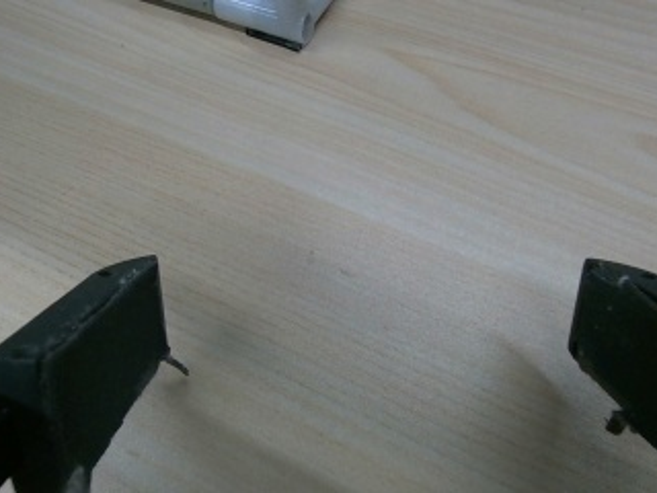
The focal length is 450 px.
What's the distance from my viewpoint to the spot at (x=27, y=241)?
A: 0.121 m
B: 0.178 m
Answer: A: 0.121 m
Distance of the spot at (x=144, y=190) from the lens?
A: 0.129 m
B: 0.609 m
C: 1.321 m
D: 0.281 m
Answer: A: 0.129 m
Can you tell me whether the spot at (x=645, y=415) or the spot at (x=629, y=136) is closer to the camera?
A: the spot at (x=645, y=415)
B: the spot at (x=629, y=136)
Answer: A: the spot at (x=645, y=415)
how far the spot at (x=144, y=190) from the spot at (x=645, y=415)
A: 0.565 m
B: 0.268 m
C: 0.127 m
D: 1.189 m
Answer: C: 0.127 m
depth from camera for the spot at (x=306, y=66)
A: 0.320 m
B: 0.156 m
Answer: B: 0.156 m
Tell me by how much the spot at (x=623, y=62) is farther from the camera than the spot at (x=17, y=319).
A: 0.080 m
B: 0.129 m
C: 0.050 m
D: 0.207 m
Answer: C: 0.050 m
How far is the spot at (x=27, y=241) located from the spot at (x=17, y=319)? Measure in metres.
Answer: 0.023 m
